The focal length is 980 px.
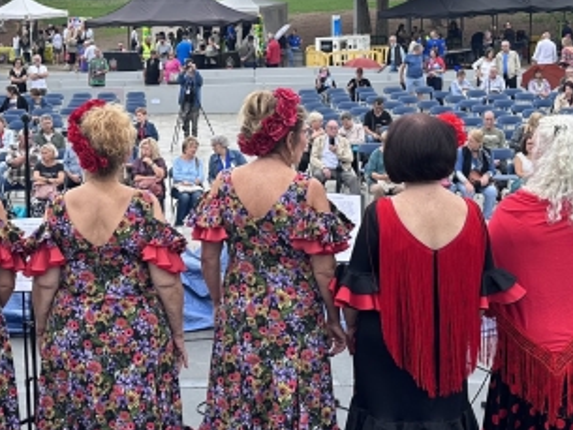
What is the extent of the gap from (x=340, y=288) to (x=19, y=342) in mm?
3444

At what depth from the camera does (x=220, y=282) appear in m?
3.26

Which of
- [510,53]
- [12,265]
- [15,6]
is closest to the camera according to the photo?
[12,265]

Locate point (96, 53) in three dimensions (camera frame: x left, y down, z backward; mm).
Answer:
(4354, -3714, -22151)

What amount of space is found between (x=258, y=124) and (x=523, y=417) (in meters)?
1.30

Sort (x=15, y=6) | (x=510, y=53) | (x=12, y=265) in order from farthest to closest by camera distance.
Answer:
(x=15, y=6)
(x=510, y=53)
(x=12, y=265)

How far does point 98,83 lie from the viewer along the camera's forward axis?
20123mm

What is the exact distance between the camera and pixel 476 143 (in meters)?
9.48

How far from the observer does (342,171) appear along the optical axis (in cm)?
1041

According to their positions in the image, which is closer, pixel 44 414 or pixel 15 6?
pixel 44 414

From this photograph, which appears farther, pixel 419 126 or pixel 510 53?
pixel 510 53

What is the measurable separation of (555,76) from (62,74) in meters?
11.2

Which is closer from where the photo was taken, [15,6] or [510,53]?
[510,53]

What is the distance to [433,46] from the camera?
76.1 ft

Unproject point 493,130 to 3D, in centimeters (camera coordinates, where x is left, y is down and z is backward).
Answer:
(-228, -95, -1126)

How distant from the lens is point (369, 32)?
31.3 meters

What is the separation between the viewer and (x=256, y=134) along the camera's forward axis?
3.09 m

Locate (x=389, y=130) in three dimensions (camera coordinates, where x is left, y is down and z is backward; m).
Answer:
(-0.32, -0.27, -3.11)

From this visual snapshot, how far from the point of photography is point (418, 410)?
3175mm

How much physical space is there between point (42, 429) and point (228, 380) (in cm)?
61

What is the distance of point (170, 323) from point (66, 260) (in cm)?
40

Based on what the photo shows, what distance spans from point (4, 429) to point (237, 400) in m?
0.74

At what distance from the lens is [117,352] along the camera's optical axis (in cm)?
305
